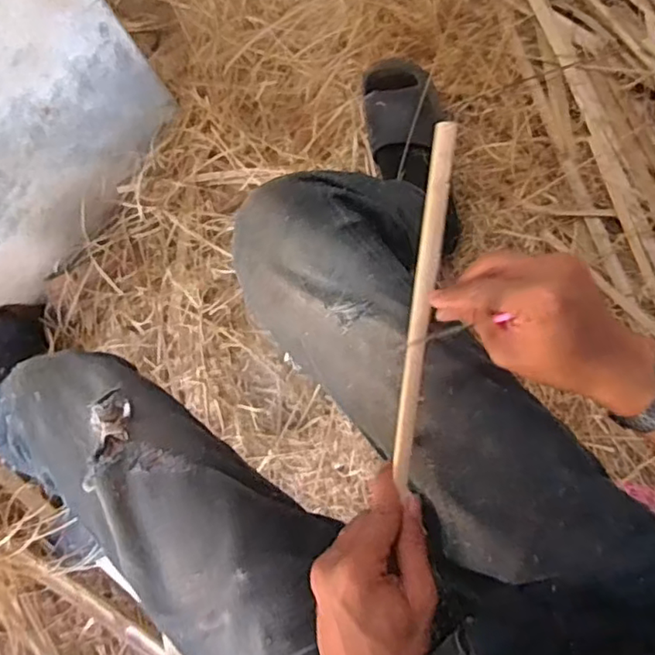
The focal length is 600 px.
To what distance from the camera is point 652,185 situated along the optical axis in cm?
84.7

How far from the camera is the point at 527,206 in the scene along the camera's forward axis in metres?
0.869

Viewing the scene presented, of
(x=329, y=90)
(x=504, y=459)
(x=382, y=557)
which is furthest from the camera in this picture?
(x=329, y=90)

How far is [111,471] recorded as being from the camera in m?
0.489

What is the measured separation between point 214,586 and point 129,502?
0.301 feet

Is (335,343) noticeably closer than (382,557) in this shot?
No

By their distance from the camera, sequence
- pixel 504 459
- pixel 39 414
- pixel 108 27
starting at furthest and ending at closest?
pixel 108 27
pixel 39 414
pixel 504 459

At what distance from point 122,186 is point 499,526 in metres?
0.770

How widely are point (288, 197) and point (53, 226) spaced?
1.974ft

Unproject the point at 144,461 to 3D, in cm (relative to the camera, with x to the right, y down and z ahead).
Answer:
(-14.4, 10.4, 50.0)

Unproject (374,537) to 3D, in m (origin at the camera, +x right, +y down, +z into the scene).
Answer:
(0.031, 0.132, 0.391)

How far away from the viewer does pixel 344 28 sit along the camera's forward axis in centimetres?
97.0

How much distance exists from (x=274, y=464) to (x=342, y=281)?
520 millimetres

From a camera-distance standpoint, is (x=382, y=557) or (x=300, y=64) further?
(x=300, y=64)

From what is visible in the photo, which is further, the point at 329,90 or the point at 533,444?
the point at 329,90

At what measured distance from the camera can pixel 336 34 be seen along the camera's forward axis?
981mm

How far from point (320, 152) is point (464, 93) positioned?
9.84 inches

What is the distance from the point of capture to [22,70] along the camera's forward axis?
0.723 meters

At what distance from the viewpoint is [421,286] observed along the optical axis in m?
0.430

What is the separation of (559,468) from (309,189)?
0.947 feet

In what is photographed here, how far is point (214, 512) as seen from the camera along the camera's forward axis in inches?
19.86

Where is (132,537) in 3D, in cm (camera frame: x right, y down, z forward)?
(-14.8, 15.9, 48.7)

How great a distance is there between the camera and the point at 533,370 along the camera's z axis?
1.301ft
